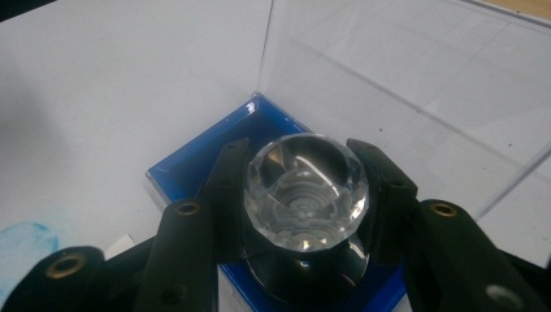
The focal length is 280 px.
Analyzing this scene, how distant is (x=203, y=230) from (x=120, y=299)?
0.02 meters

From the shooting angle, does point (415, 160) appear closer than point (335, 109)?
Yes

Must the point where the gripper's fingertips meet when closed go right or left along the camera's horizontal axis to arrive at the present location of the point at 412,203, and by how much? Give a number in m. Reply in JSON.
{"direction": "right", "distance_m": 0.028}

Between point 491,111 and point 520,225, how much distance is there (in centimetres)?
7.8

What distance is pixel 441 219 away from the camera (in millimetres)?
66

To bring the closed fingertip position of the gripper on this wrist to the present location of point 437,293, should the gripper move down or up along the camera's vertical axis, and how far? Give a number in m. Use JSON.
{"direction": "down", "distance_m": 0.022}

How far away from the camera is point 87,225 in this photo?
0.528ft

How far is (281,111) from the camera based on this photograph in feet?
0.58

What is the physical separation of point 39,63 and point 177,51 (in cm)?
13.1

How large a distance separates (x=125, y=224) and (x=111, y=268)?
10.9 centimetres

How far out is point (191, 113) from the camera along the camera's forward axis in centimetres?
20.4

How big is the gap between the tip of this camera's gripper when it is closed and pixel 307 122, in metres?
0.08

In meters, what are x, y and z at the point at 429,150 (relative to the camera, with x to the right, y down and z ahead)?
(0.093, -0.003, 0.169)

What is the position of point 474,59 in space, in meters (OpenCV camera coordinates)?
(0.150, -0.073, 0.210)

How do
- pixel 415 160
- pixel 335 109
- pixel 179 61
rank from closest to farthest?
pixel 415 160 → pixel 335 109 → pixel 179 61

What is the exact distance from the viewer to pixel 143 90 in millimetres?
224

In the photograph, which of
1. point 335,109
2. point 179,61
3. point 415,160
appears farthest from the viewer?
point 179,61

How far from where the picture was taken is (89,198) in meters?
0.17

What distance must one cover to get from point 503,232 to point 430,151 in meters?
0.05

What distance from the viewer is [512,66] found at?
0.20 m

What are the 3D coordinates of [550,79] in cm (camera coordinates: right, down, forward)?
(18.8, -5.2, 19.2)

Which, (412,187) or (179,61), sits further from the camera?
(179,61)

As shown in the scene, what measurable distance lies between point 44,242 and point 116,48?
0.18 m

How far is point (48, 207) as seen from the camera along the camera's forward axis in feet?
0.56

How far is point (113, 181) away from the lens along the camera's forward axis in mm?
177

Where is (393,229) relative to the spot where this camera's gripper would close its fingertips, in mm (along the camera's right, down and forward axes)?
(24, 14, -35)

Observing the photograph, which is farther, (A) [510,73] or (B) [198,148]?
(A) [510,73]
